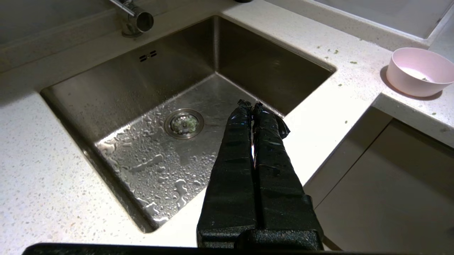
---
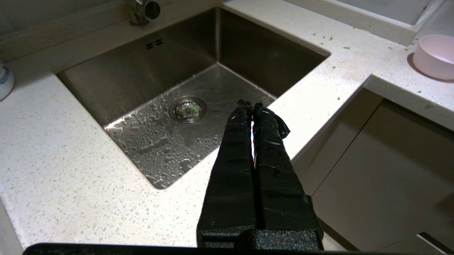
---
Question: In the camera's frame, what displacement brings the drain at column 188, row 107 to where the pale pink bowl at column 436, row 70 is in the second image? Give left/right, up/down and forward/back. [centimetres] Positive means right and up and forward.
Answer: +56.1, +5.4, -23.4

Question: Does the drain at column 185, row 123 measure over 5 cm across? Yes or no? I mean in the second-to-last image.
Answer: Yes

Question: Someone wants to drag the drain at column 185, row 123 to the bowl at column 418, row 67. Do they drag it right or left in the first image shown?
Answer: right

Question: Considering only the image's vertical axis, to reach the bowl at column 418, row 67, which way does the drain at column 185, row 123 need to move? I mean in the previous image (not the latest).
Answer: up

